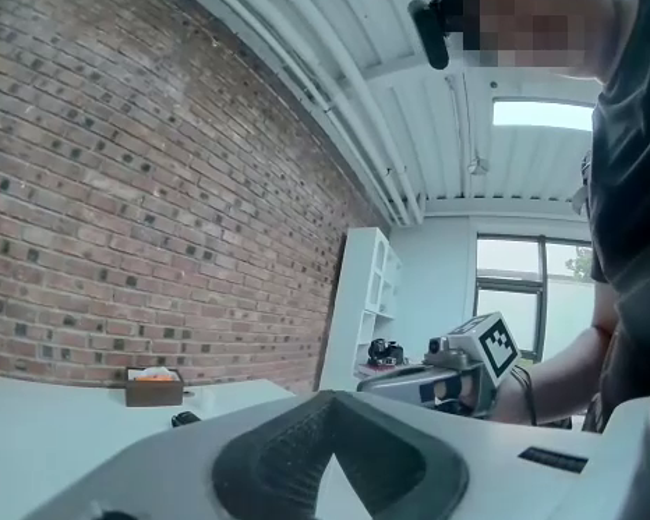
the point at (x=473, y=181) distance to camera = 2.143 m
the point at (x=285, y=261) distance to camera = 1.279 m
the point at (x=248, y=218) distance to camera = 1.063 m
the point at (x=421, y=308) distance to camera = 2.350 m
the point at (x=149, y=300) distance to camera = 0.667 m
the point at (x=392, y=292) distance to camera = 2.182 m
